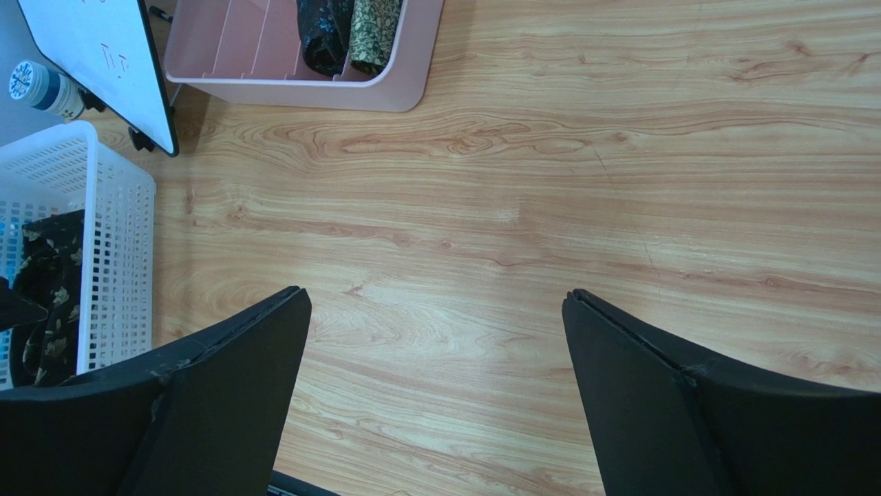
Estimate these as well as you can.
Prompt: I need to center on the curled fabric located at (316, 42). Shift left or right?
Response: Left

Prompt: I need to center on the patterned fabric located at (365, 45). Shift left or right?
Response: Left

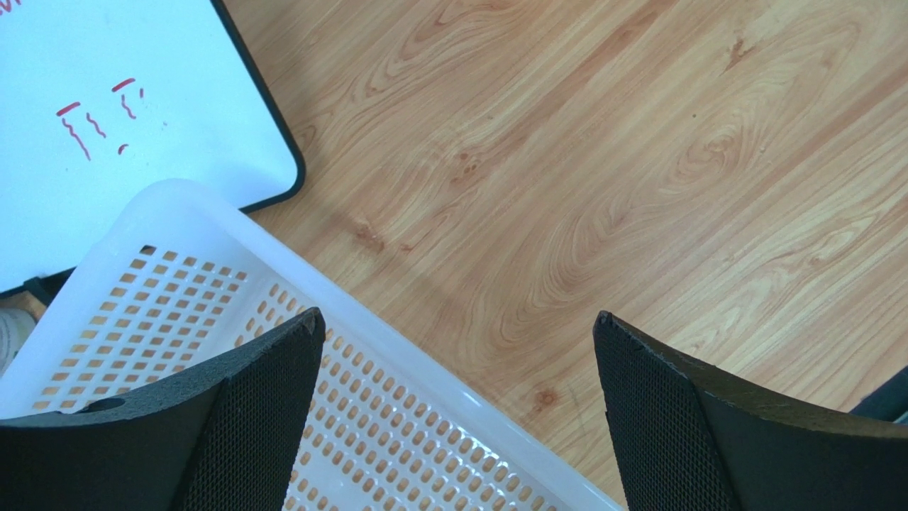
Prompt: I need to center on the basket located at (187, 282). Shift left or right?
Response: Left

